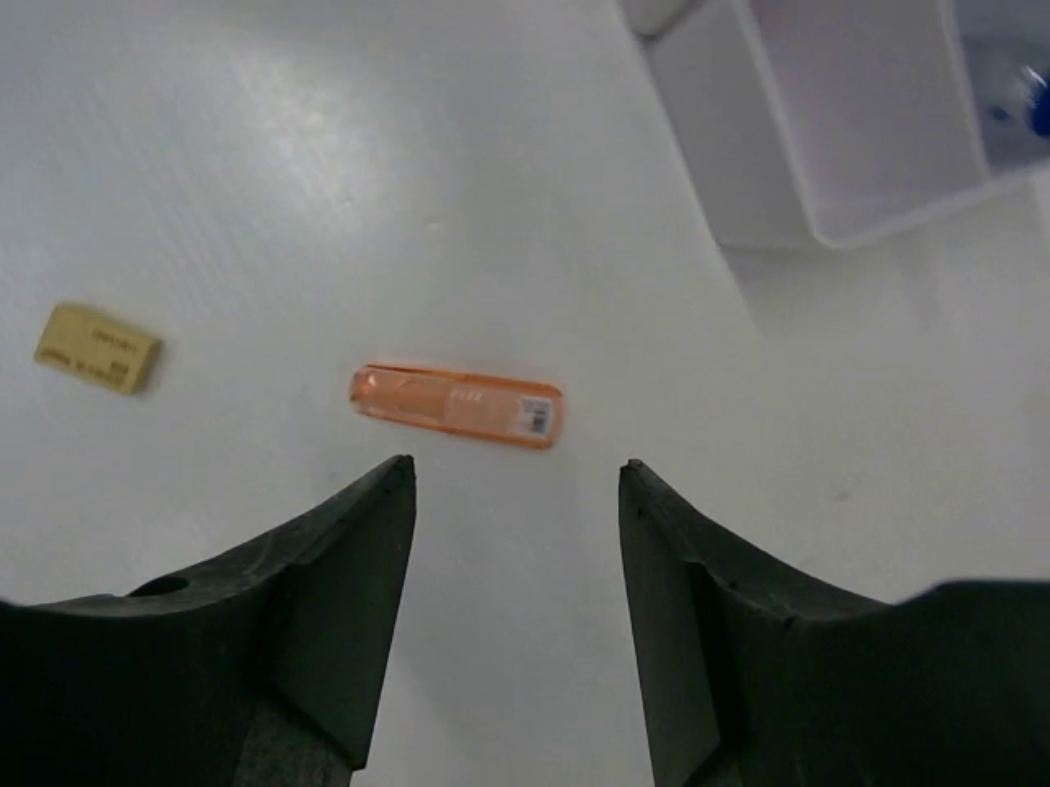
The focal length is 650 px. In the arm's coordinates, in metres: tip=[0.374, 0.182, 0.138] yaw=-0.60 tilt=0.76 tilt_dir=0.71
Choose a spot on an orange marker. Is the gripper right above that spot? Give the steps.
Orange marker: pixel (476, 405)
Going straight down, the gripper lands at: (460, 399)
Offset right in the image ≈ 0.007 m
Offset up in the image ≈ -0.003 m
Image right, in the arm's axes = (cos(yaw), sin(yaw)) = (cos(-0.60), sin(-0.60)) = (0.825, -0.565)
Image up, in the arm's axes = (-sin(yaw), cos(yaw)) = (0.565, 0.825)
Move = offset right × image right + offset up × image up = 0.007 × (0.825, -0.565) + (-0.003) × (0.565, 0.825) = (0.004, -0.006) m
New position = tip + move = (0.374, 0.182) + (0.004, -0.006) = (0.378, 0.176) m
Length of the move = √(0.004² + (-0.006)²) = 0.007 m
Lined up (within 0.02 m)? 0.007 < 0.02, so yes
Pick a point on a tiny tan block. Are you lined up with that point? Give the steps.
Tiny tan block: pixel (95, 348)
Going straight down, the gripper lands at: (460, 399)
Offset right in the image ≈ -0.127 m
Offset up in the image ≈ 0.021 m
Image right, in the arm's axes = (cos(yaw), sin(yaw)) = (cos(-0.60), sin(-0.60)) = (0.825, -0.565)
Image up, in the arm's axes = (-sin(yaw), cos(yaw)) = (0.565, 0.825)
Move = offset right × image right + offset up × image up = -0.127 × (0.825, -0.565) + 0.021 × (0.565, 0.825) = (-0.093, 0.089) m
New position = tip + move = (0.374, 0.182) + (-0.093, 0.089) = (0.281, 0.271) m
Length of the move = √((-0.093)² + 0.089²) = 0.129 m
Lined up (within 0.02 m)? 0.129 ≥ 0.02, so no
